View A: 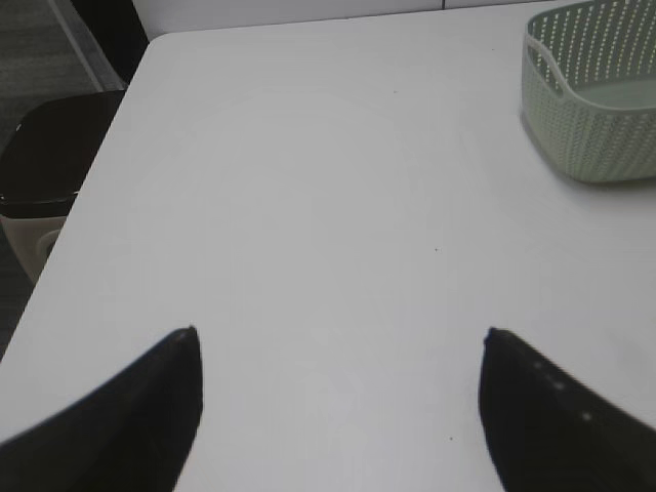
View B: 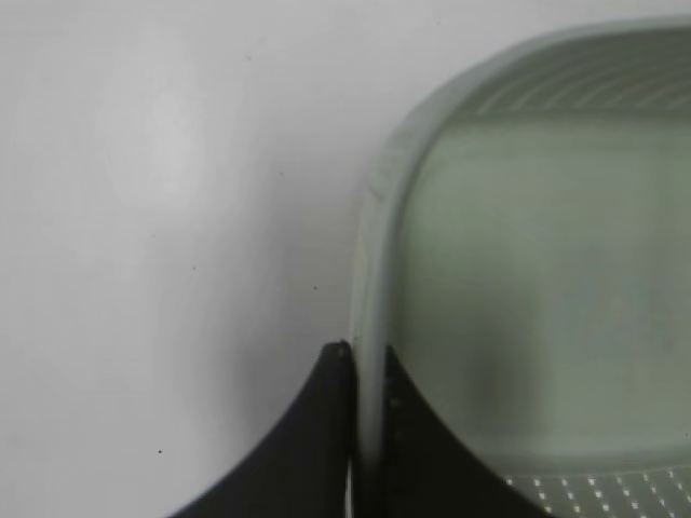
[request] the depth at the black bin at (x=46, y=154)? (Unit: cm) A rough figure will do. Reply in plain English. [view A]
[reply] The black bin at (x=46, y=154) has a depth from the camera of 75 cm.
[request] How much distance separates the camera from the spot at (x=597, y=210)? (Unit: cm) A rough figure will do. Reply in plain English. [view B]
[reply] In camera coordinates, the spot at (x=597, y=210) has a depth of 24 cm.
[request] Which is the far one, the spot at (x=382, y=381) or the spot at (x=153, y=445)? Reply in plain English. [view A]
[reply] Between the spot at (x=382, y=381) and the spot at (x=153, y=445), the greater distance from the camera belongs to the spot at (x=382, y=381).
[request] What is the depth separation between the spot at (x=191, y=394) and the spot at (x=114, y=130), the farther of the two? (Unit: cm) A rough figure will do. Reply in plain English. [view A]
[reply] The camera's distance to the spot at (x=114, y=130) is greater than its distance to the spot at (x=191, y=394) by 42 cm.
